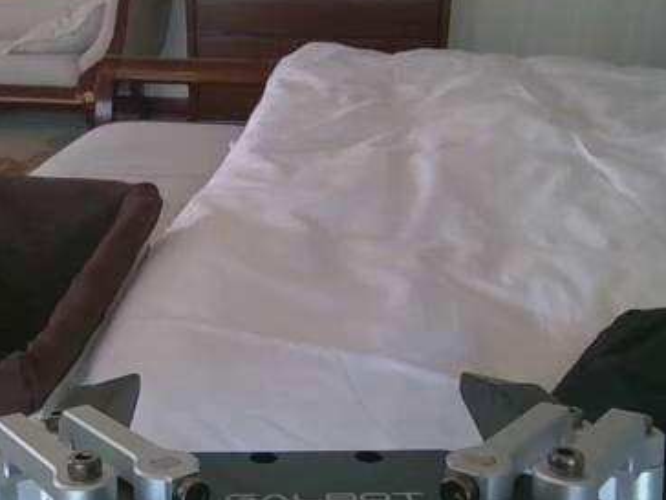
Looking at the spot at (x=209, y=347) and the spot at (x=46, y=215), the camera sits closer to the spot at (x=209, y=347).
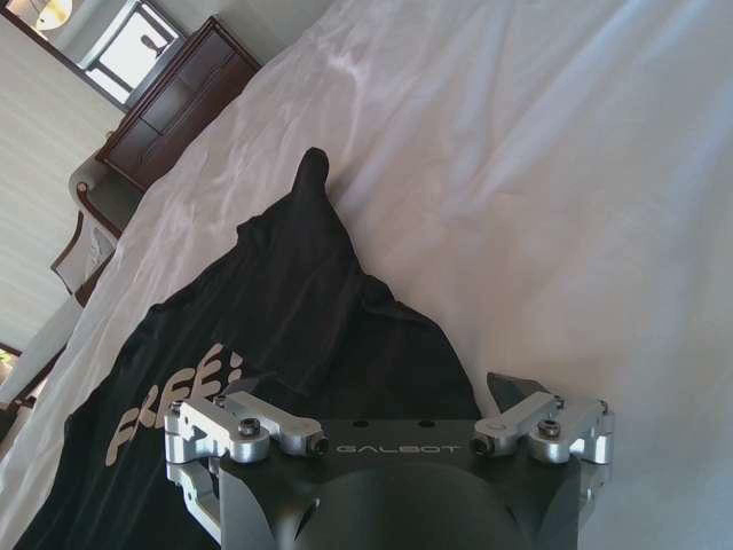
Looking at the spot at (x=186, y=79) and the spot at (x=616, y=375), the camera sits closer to the spot at (x=616, y=375).
